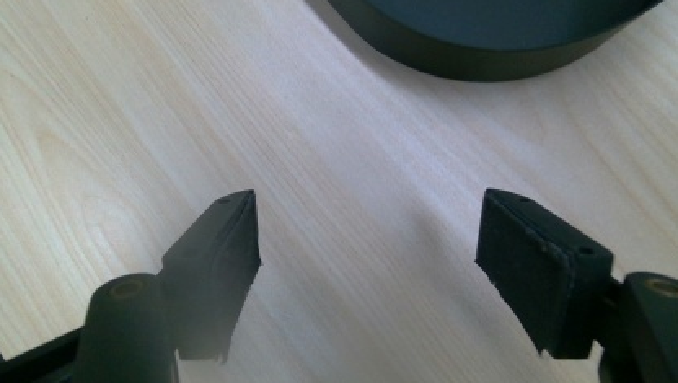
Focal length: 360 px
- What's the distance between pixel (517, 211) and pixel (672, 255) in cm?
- 9.9 cm.
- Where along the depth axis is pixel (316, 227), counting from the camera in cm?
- 14.8 cm.
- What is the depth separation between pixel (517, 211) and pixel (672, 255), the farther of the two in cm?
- 5.0 cm.
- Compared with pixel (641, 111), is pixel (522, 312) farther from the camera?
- No.
